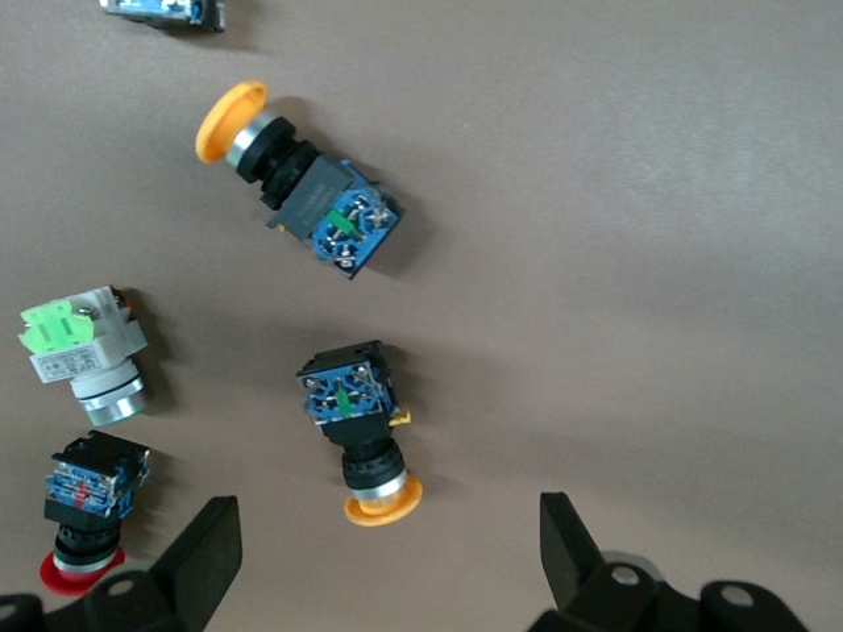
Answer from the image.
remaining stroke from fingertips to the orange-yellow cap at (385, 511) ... 7 centimeters
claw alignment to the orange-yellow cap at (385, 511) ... Left 1 centimeter, down 4 centimeters
